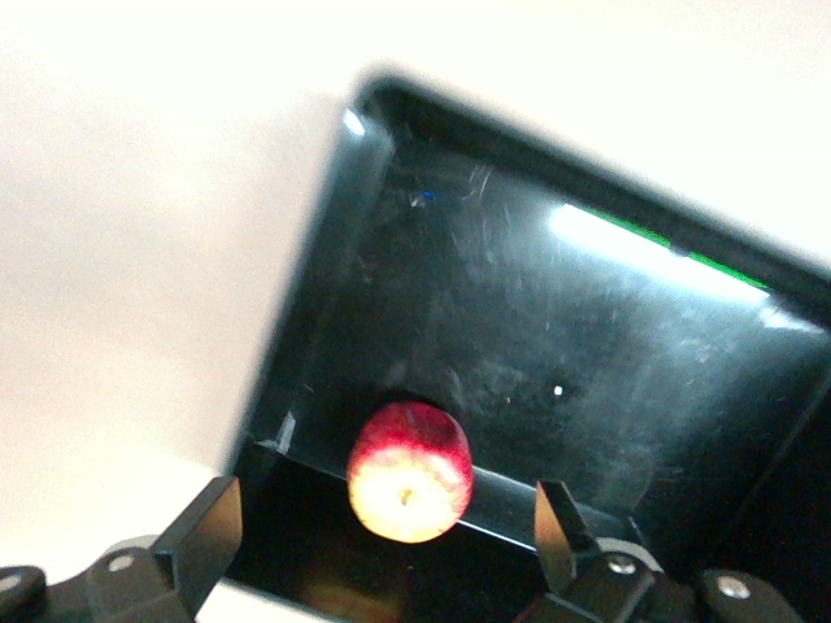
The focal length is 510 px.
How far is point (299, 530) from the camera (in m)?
0.284
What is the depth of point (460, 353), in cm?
29.8
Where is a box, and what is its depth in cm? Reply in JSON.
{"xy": [430, 297], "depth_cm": 29.0}
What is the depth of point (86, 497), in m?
0.340
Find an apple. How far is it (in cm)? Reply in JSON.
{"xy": [408, 469], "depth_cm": 24.8}
